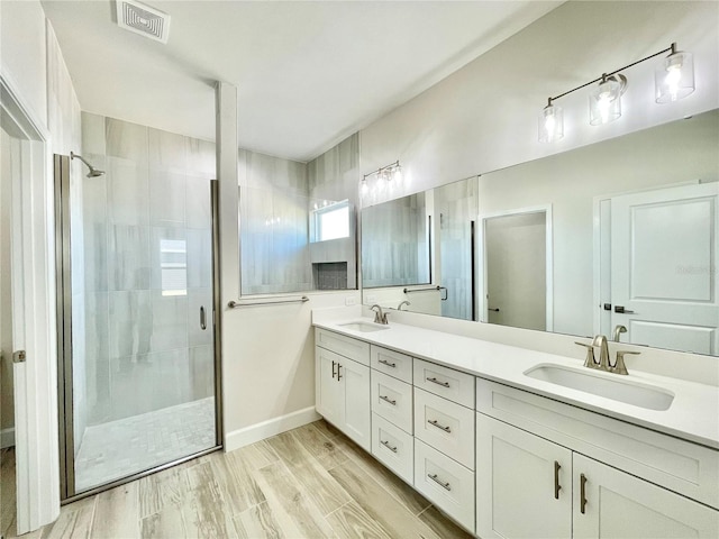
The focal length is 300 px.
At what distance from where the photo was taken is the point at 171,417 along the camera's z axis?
8.14 feet

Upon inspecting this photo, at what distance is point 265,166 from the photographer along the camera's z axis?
11.3 feet

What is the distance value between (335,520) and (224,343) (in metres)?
1.30

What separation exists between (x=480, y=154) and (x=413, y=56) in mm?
775

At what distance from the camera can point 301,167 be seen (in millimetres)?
3725

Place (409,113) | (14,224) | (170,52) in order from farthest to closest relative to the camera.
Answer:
(409,113)
(170,52)
(14,224)

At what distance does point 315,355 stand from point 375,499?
1.14m

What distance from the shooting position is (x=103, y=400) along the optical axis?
229 centimetres

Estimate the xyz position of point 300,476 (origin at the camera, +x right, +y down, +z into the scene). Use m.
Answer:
(-0.37, 1.30, 1.85)

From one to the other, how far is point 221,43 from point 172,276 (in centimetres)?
172

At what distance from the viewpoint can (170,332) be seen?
101 inches

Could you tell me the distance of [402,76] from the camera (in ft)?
7.04

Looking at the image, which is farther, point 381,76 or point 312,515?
point 381,76

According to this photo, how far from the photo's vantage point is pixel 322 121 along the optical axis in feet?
9.15

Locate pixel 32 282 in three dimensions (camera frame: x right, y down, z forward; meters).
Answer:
(-1.62, 0.06, 1.47)

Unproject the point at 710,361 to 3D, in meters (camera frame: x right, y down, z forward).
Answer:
(1.37, 0.36, 1.15)

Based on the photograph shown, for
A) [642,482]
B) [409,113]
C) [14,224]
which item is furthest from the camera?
[409,113]

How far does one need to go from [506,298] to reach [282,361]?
1.72m

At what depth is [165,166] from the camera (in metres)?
2.82

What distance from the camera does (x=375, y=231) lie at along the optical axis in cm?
278

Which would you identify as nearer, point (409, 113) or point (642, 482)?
point (642, 482)

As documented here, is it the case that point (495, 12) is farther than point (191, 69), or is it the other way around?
point (191, 69)

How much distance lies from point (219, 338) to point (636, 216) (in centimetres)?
251
